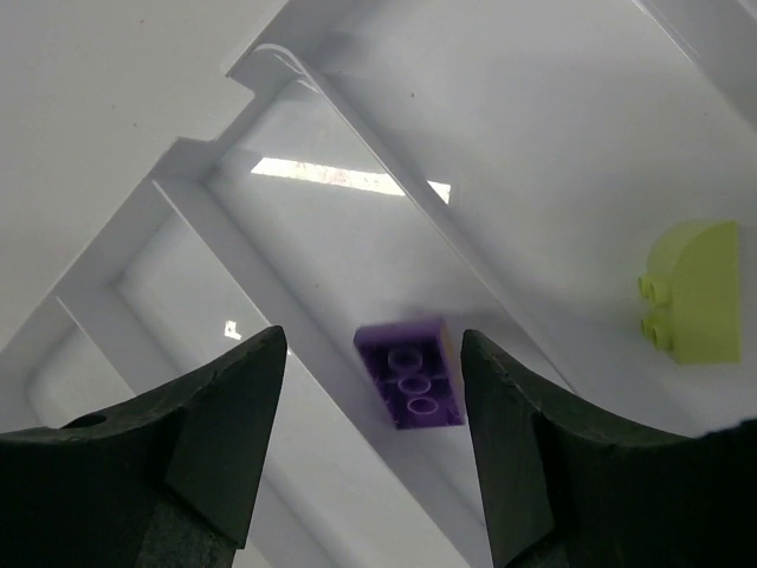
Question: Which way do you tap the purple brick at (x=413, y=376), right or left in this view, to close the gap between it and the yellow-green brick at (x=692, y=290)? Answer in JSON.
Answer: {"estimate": "right"}

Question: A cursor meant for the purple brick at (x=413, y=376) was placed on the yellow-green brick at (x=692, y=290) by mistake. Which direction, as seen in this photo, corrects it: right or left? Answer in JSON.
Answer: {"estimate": "left"}

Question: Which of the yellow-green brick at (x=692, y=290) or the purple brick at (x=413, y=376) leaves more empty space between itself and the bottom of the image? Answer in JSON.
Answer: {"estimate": "the yellow-green brick"}

